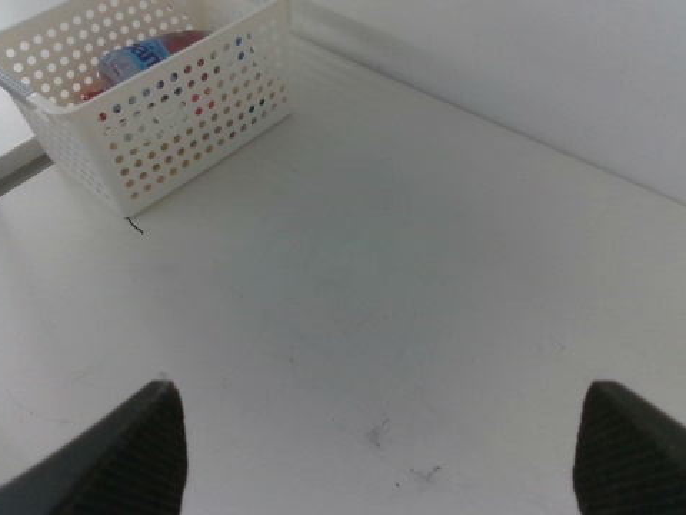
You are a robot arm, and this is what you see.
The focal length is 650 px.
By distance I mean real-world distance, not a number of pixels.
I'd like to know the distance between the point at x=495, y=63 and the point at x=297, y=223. My estimate is 0.259 metres.
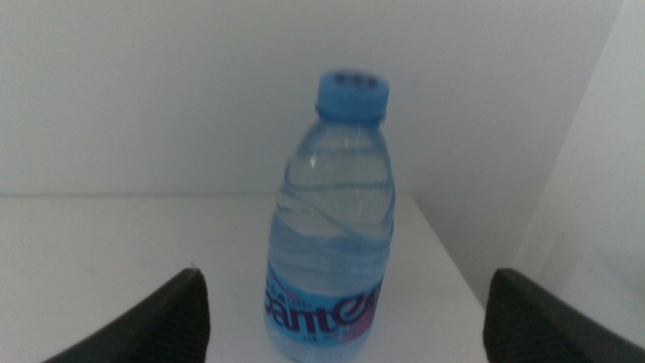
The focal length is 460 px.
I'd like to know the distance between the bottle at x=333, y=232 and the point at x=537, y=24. My estimate is 0.272 metres.
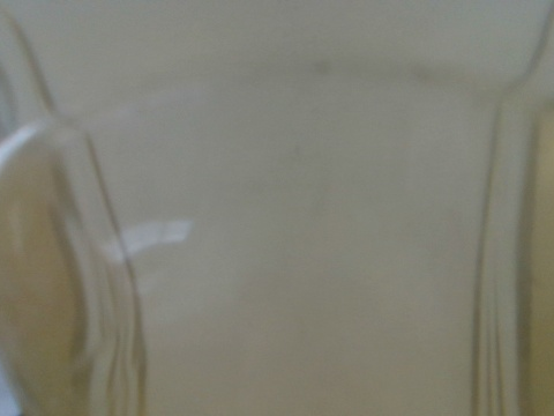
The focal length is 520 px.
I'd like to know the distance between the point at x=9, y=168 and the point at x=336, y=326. My estimate is 0.190 metres.
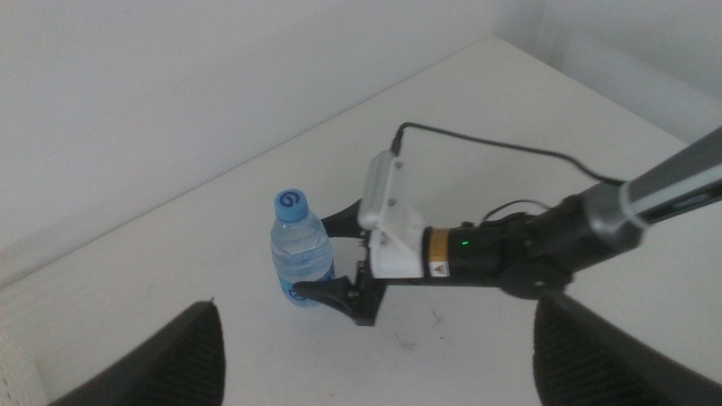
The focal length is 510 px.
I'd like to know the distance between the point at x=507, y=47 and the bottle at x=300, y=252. My estimate is 0.592 metres.
